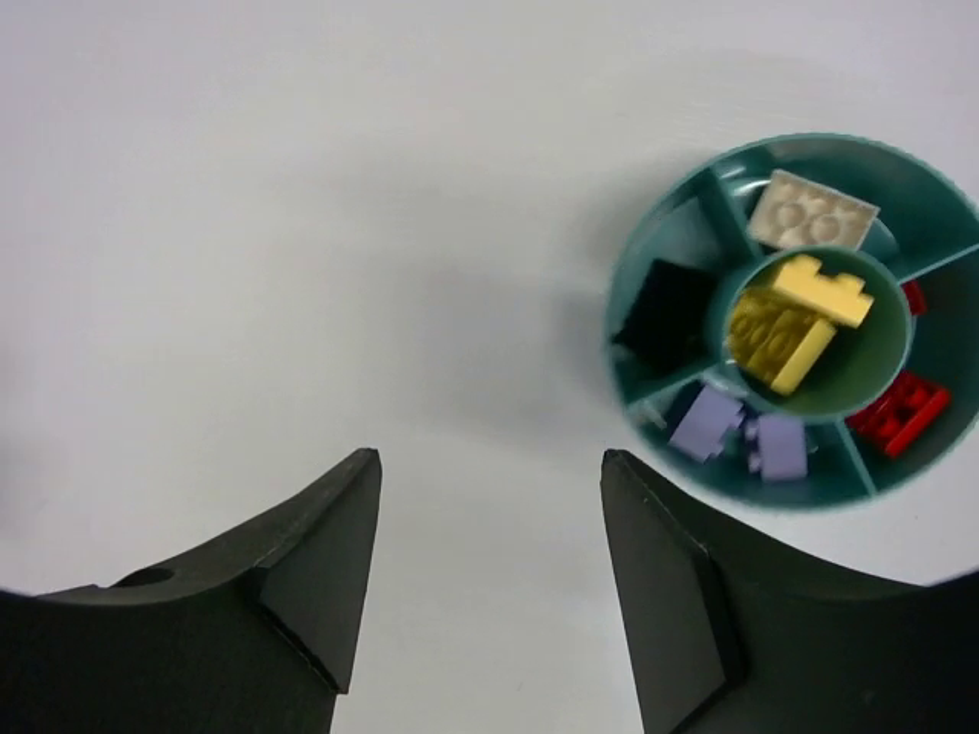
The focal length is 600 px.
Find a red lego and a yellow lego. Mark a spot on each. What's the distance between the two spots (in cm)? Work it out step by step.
Red lego: at (912, 401), depth ~ 24.1 cm
Yellow lego: at (837, 298), depth ~ 21.5 cm
Difference in the image plane ~ 6.0 cm
Depth difference = 24.1 - 21.5 = 2.6 cm
Distance = sqrt(difference in the image plane**2 + depth difference**2) = sqrt(6.0**2 + 2.6**2) = 6.5 cm
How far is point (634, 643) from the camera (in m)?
0.117
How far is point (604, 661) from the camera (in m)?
0.362
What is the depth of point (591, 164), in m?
0.324
